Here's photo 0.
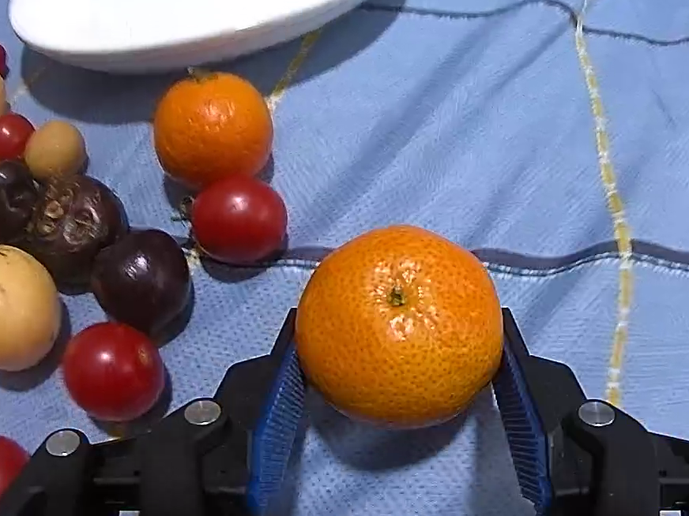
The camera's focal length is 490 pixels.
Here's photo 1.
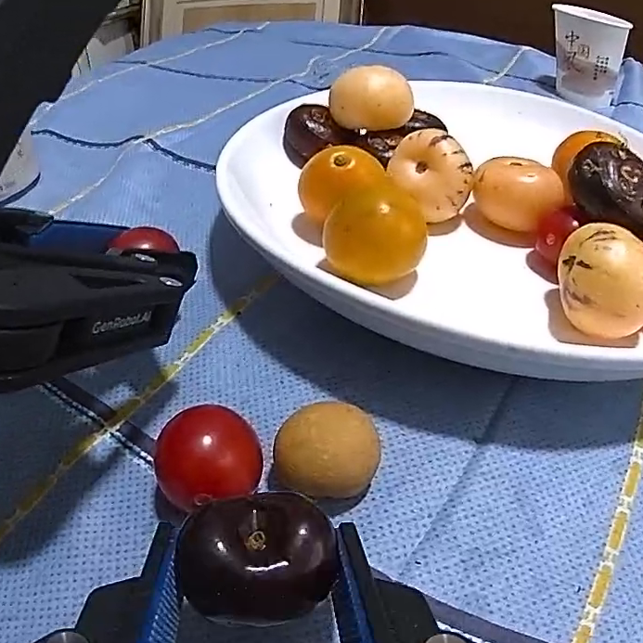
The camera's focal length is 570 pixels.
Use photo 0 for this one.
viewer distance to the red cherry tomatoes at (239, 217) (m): 0.144
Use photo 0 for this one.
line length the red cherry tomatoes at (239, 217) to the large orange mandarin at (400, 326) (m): 0.074
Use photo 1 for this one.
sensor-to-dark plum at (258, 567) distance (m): 0.104
